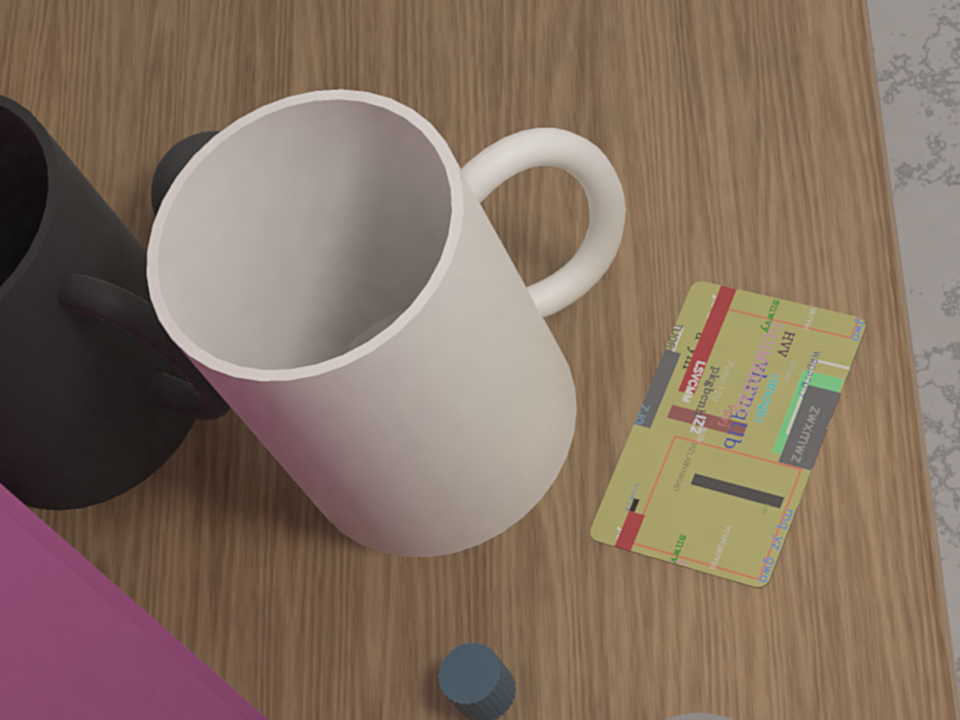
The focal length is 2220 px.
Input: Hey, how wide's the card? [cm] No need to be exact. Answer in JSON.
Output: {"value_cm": 5}
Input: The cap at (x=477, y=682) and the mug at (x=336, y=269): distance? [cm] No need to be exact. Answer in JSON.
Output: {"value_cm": 13}
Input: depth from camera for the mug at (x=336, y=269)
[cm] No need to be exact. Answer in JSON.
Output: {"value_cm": 65}
